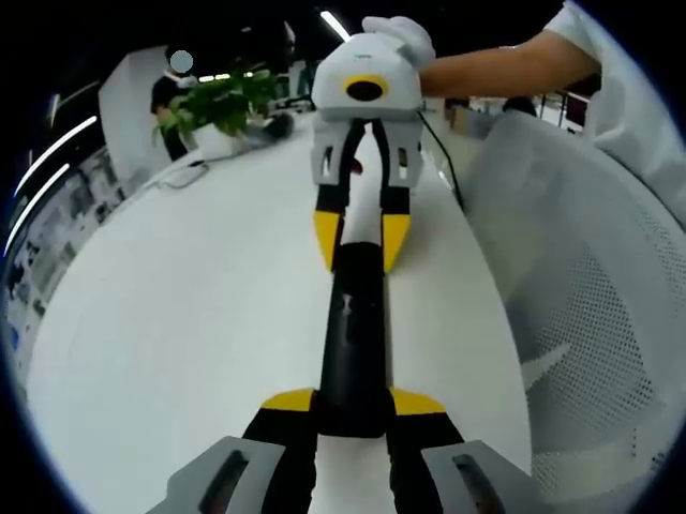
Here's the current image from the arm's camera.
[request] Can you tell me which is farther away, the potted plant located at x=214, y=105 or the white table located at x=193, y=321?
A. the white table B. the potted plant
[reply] B.
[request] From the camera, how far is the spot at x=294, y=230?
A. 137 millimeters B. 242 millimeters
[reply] B.
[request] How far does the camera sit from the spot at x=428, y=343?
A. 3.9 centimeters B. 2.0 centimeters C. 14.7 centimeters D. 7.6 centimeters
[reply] C.
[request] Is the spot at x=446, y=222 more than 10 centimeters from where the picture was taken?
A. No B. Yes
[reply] B.
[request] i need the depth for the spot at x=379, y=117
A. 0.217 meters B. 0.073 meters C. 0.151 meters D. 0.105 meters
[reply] C.
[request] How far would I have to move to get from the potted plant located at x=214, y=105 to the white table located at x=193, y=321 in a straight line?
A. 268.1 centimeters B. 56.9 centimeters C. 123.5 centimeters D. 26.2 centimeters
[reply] B.
